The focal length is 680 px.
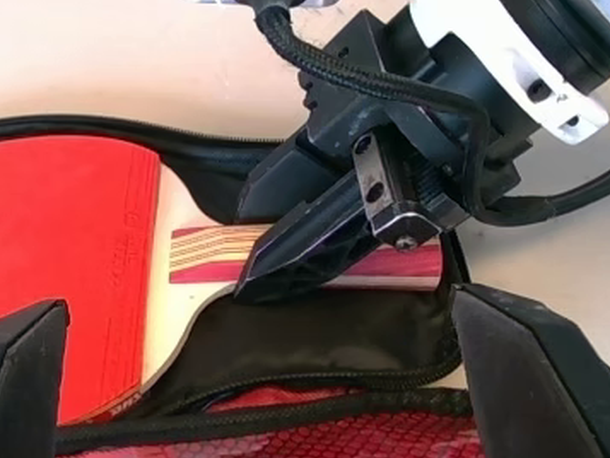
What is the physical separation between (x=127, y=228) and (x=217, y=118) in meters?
0.08

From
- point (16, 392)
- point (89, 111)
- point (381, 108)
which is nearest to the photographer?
point (16, 392)

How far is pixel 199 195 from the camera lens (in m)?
0.29

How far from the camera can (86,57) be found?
36.0 centimetres

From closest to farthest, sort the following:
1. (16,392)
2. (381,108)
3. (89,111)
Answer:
(16,392), (381,108), (89,111)

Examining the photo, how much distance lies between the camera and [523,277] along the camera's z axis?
27.8 centimetres

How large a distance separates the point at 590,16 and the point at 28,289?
0.21m

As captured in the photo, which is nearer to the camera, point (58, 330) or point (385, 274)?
point (58, 330)

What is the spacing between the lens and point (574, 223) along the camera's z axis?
0.970 ft

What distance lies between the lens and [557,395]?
3.57 inches

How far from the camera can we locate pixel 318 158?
25.0cm

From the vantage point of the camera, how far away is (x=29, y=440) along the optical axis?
0.10m

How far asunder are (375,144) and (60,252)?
13.5 cm

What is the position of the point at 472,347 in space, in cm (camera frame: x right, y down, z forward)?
(2.8, 2.0, 11.8)

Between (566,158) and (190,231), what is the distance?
0.17 meters

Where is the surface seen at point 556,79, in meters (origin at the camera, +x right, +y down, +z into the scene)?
(0.062, -0.037, 0.183)

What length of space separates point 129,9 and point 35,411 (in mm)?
331

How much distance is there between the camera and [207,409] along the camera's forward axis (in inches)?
9.01

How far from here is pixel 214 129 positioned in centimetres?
32.7

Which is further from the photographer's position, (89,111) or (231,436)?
(89,111)

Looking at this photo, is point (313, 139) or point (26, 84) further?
point (26, 84)

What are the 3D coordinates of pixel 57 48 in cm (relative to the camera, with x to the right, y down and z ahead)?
(-13.5, -9.9, 36.4)

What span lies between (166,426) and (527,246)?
16.3 cm
